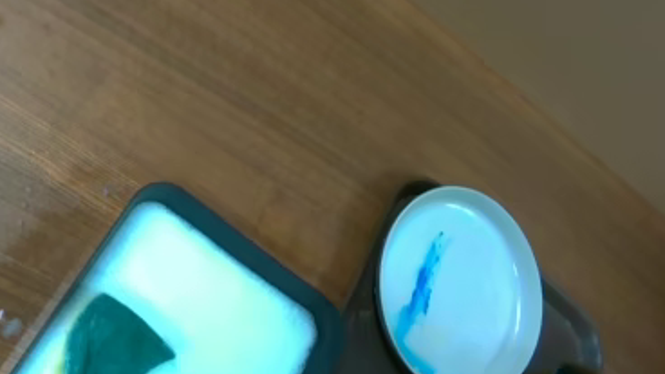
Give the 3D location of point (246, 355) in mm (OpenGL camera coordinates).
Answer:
(-63, -122, -421)

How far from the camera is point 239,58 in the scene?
0.505 metres

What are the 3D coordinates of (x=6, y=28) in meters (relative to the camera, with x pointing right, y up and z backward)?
(-0.236, 0.116, -0.398)

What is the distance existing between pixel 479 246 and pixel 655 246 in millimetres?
309

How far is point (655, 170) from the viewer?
0.749 m

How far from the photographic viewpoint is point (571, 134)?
0.740 meters

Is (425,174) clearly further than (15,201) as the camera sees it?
Yes

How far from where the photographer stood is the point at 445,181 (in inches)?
23.67

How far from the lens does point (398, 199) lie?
1.827 feet

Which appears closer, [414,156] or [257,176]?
[257,176]

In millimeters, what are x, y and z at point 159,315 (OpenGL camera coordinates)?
(-120, -89, -395)

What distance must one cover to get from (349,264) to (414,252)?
7.0 centimetres

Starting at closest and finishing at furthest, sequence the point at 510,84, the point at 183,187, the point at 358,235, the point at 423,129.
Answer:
the point at 183,187, the point at 358,235, the point at 423,129, the point at 510,84

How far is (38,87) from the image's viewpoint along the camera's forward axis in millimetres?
399

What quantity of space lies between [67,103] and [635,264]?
2.151 ft

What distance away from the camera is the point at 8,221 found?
36.3cm

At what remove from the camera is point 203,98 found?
47.4 cm

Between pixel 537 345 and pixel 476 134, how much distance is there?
0.222 metres

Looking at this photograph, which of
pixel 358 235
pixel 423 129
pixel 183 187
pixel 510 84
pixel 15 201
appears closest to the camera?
pixel 15 201

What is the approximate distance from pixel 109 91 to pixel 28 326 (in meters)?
0.181

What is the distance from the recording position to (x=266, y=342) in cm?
43.3

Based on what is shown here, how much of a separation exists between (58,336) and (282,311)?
16.4 centimetres

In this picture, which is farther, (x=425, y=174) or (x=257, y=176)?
(x=425, y=174)
